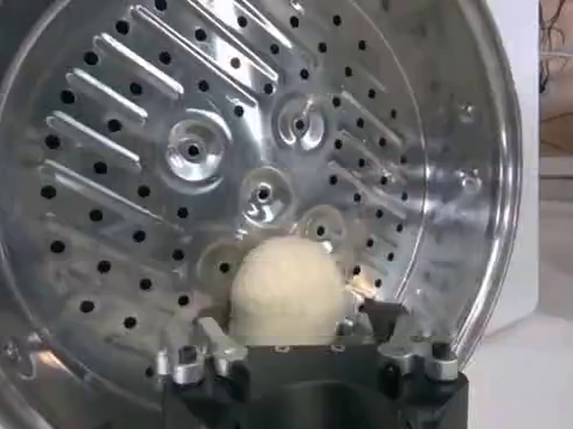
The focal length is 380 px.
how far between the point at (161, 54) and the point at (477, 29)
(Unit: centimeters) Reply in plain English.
The Euclidean distance from the point at (161, 54) to the point at (477, 29) measures 18 cm.
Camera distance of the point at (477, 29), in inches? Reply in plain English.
The point at (477, 29) appears at a camera distance of 9 in.
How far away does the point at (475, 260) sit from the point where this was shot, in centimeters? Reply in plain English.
Measured from the camera, the point at (475, 260) is 25 cm away.
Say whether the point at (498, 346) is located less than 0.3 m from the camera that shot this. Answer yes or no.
no
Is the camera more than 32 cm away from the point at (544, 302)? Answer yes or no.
yes
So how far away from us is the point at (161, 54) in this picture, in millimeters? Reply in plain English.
From where the picture was taken, the point at (161, 54) is about 204 mm away.
